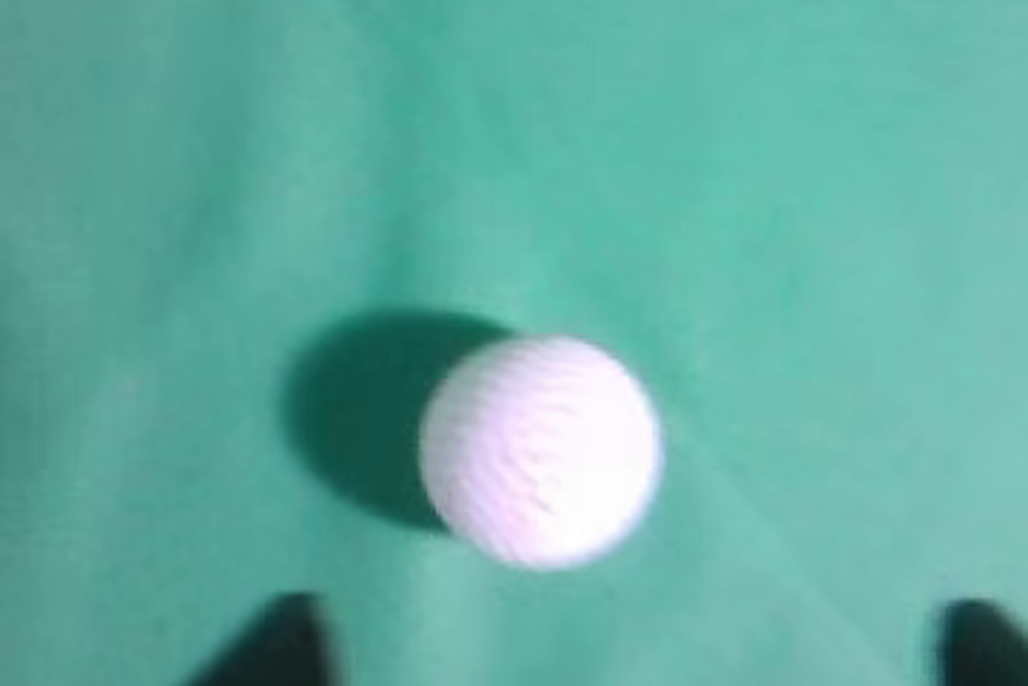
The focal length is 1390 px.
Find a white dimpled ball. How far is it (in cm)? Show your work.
Pixel: (536, 431)
Opposite edges: (422, 452), (662, 452)
Span in the image = 662 - 422 = 240 px
True span ≈ 3.8 cm
Distance from the camera = focal length · true span / span in the image = 1390 · 3.8 / 240 = 22.0 cm
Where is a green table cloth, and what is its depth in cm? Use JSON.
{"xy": [981, 61], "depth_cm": 25.4}
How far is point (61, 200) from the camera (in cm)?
23.8
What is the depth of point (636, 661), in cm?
24.6
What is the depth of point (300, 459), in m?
0.241
